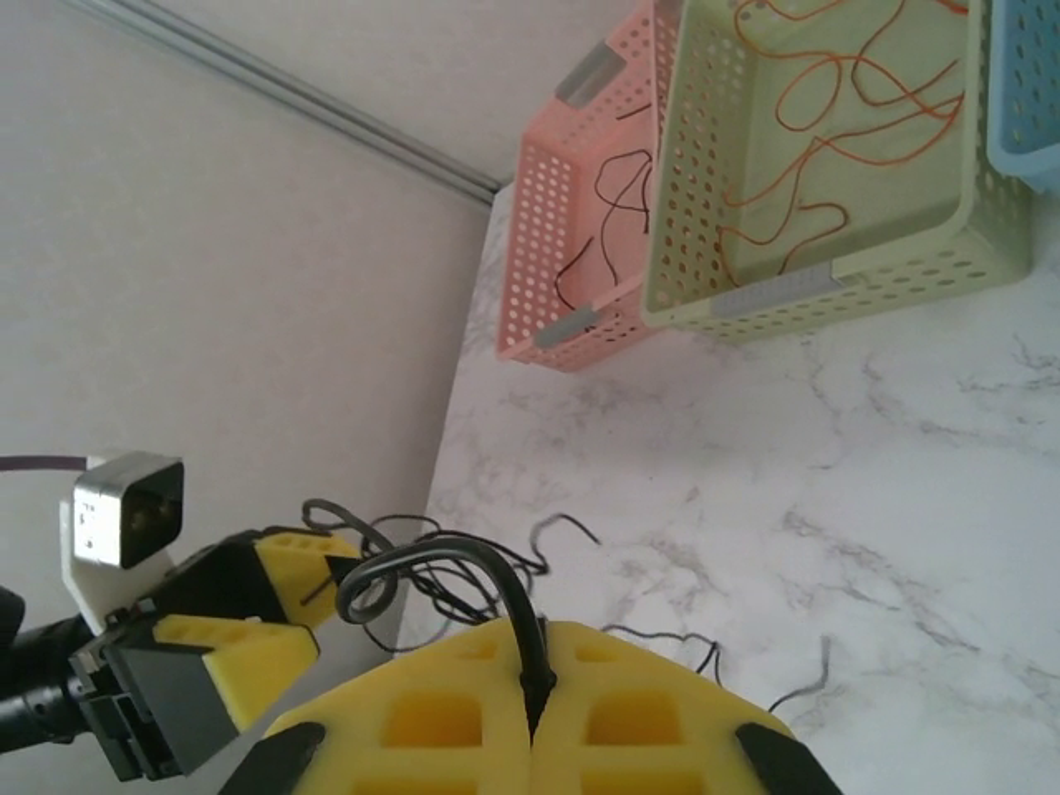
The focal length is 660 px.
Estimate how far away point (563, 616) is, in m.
0.564
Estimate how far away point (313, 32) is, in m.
0.749
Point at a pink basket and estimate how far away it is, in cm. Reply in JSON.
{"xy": [572, 289], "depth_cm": 68.9}
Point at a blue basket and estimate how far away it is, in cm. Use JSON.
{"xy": [1024, 37], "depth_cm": 29.5}
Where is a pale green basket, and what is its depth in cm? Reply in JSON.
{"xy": [936, 232], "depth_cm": 28.8}
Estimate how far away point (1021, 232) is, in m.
0.320
